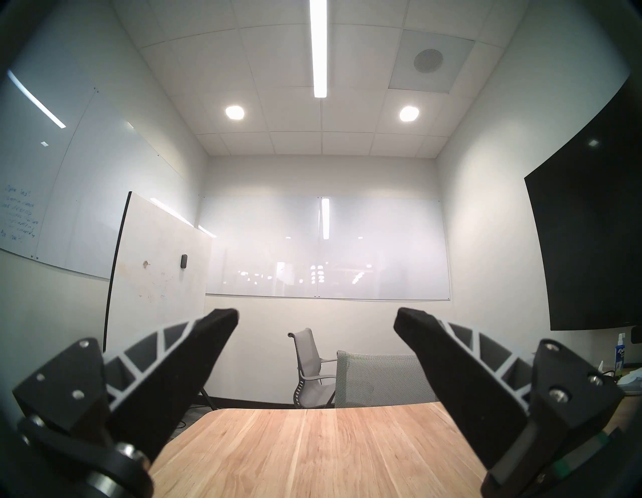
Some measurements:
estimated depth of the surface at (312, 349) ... 1.9 m
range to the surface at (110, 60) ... 1.4 m
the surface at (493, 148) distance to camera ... 1.9 m
